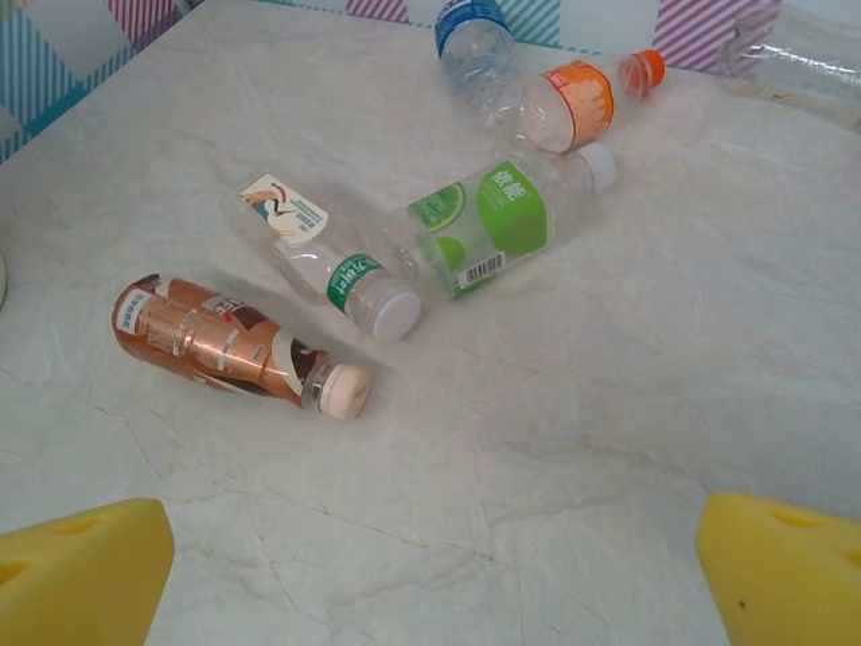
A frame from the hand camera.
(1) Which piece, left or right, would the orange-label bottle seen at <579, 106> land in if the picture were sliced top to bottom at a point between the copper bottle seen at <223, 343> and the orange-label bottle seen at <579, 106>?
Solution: right
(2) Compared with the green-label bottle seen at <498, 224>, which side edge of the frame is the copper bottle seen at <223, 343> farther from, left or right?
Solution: right
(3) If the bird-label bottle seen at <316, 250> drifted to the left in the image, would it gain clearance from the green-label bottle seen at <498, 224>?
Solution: yes
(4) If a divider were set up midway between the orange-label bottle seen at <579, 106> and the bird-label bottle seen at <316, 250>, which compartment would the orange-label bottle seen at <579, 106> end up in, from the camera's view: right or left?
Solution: right
